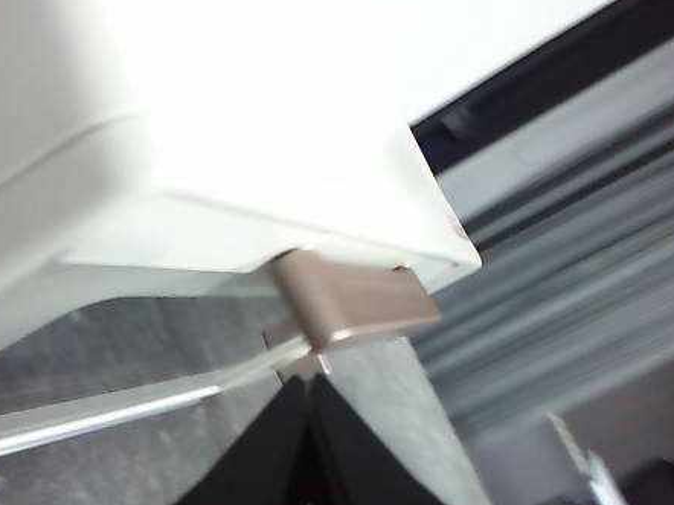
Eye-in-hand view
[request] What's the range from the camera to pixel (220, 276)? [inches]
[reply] 7
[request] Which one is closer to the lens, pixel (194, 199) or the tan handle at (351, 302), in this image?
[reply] pixel (194, 199)
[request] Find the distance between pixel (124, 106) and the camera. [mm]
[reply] 107
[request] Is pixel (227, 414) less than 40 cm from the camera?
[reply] Nope.
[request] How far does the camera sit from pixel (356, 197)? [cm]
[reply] 22
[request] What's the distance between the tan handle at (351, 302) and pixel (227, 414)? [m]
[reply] 0.31
